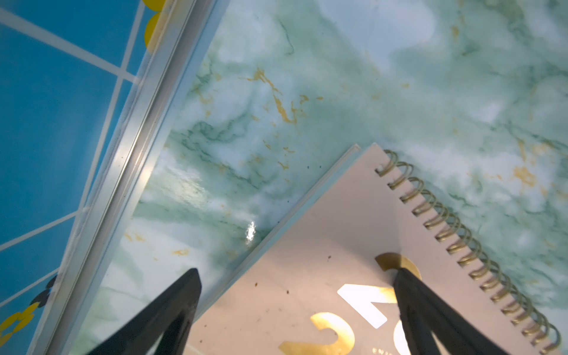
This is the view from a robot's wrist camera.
Question: If I'm looking through this camera, how far away is the surface at <235, 146>, in centimeters?
Answer: Depth: 9.9 cm.

Question: If I'm looking through this camera, how far away is the surface at <294, 78>, in centimeters?
Answer: Depth: 9.2 cm.

Question: If I'm looking through this camera, how far away is the surface at <432, 79>, in centimeters?
Answer: Depth: 8.8 cm.

Question: If I'm looking through this camera, how far away is the surface at <501, 176>, in centimeters?
Answer: Depth: 9.6 cm.

